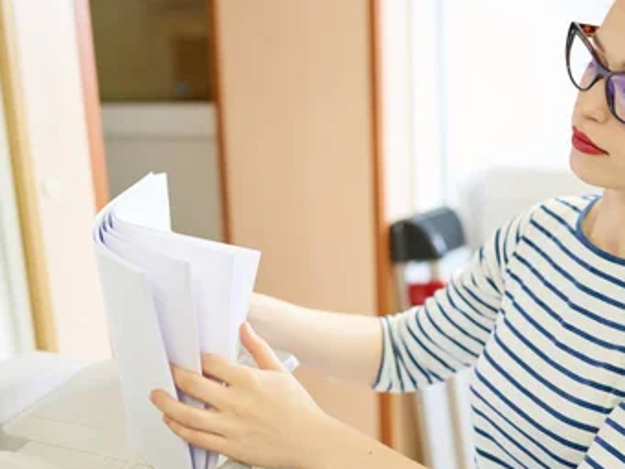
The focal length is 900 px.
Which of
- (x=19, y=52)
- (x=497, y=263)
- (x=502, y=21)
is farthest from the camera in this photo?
(x=502, y=21)

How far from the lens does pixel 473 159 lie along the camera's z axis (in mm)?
2336

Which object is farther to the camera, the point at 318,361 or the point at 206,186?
the point at 206,186

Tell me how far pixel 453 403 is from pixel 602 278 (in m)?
1.26

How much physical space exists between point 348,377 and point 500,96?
145 centimetres

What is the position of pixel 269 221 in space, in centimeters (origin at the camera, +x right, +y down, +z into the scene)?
(-10, -3, 214)

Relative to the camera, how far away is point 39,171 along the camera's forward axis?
1333 millimetres

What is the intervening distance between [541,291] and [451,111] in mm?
1287

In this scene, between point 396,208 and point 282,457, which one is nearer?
point 282,457

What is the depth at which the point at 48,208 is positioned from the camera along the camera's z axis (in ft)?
4.42

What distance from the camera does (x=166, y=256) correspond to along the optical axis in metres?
0.71

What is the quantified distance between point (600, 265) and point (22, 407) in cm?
64

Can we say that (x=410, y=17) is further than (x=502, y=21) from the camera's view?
No

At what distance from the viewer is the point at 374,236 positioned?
2.01m

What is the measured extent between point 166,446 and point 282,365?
0.13 m

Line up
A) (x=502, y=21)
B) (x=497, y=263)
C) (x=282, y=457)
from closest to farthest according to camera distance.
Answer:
(x=282, y=457)
(x=497, y=263)
(x=502, y=21)

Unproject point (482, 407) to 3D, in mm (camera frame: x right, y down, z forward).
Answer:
(189, 192, 987)

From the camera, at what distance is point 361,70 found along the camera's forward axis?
1942 mm

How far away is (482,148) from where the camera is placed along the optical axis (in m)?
2.37

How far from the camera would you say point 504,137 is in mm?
2446

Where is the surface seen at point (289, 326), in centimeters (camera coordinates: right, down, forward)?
(-3, 11, 109)

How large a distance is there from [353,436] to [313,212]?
4.33ft

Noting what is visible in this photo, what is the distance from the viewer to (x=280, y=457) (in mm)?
774
